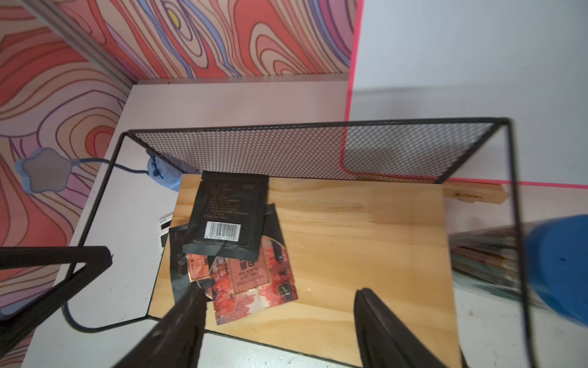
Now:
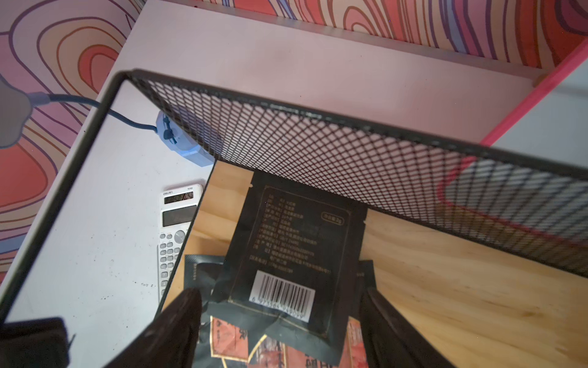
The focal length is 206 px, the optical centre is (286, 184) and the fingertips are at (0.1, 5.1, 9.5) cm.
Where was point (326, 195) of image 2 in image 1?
[244, 175]
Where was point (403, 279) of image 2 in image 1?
[291, 209]
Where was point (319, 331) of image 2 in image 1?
[244, 244]
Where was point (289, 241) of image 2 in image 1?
[224, 203]
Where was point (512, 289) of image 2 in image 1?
[346, 197]
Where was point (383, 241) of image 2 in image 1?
[279, 192]
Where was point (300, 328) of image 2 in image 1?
[234, 245]
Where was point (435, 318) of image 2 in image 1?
[311, 225]
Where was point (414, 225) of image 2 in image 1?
[294, 179]
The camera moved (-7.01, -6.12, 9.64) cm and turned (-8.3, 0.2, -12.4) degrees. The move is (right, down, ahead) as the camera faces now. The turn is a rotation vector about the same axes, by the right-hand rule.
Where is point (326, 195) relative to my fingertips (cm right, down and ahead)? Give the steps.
Same point in image 1: (244, 175)
Lens distortion: small
Without the rotation = (244, 175) rotated by (8.3, -0.2, 12.4) degrees = (249, 136)
Disparity in x = 249 - 326 = -77 px
Pixels from centre = 249 - 286 = -37 px
Depth = (focal length × move right - pixels from centre × move ahead) / disparity = (206 × (-7.01) - (-37) × 9.64) / (-77) = (-1444.06 - (-356.68)) / (-77) = -1087.38 / (-77) = 14.1 cm
Right of the camera = (x - centre x) × depth / focal length = (326 - 286) × 14.1 / 206 = 2.7 cm
Down from the camera = (y - centre y) × depth / focal length = (195 - 184) × 14.1 / 206 = 0.8 cm
Offset = (right, down, depth) - fingertips = (2.7, 0.8, 14.1) - (0.1, 5.1, 9.5) = (2.6, -4.3, 4.6) cm
Between the fingers? no
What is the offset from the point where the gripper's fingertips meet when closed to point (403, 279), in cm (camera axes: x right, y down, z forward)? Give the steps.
Same point in image 1: (291, 209)
Lens distortion: small
Without the rotation = (291, 209) rotated by (8.3, -0.2, 12.4) degrees = (288, 180)
Disparity in x = 288 - 403 = -115 px
Pixels from centre = 288 - 286 = 2 px
Depth = (focal length × move right - pixels from centre × move ahead) / disparity = (206 × (-7.01) - 2 × 9.64) / (-115) = (-1444.06 - 19.28) / (-115) = -1463.34 / (-115) = 12.7 cm
Right of the camera ≈ 7.2 cm
Down from the camera ≈ 5.5 cm
Offset = (right, down, depth) - fingertips = (7.2, 5.5, 12.7) - (0.1, 5.1, 9.5) = (7.1, 0.4, 3.2) cm
Between the fingers? no
